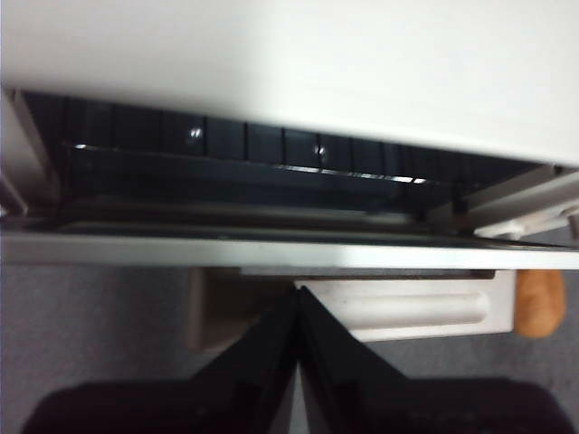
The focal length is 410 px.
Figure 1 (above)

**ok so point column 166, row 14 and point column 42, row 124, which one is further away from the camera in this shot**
point column 42, row 124

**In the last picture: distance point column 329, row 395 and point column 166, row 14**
approx. 0.11 meters

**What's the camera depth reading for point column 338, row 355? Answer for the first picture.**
approx. 0.09 meters

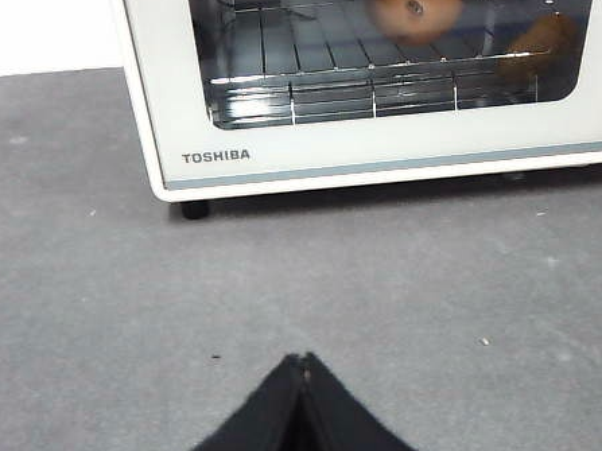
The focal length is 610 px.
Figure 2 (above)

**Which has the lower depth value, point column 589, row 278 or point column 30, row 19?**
point column 589, row 278

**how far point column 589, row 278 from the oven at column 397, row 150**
approx. 0.13 meters

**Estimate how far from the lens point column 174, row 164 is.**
approx. 0.38 meters

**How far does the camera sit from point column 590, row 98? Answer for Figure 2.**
approx. 0.38 meters

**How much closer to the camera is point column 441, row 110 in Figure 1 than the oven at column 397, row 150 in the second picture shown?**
0.24 meters

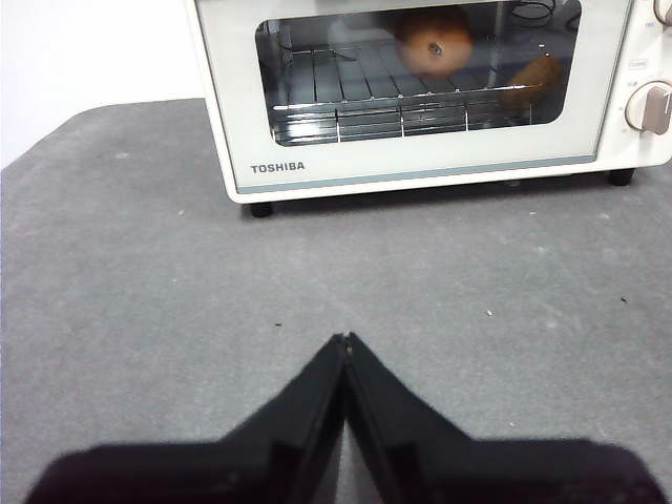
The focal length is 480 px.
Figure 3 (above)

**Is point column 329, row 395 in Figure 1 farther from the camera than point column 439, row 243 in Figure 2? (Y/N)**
N

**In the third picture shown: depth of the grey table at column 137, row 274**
approx. 0.36 meters

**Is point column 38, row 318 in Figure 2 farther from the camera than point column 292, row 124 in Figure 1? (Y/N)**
Y

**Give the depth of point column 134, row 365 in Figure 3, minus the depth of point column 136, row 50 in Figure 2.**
-0.06 meters

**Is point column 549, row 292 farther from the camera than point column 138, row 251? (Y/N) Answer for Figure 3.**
N

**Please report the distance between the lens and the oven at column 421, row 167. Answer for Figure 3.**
approx. 0.38 meters

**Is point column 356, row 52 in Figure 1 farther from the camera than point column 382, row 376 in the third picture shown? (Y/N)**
Y

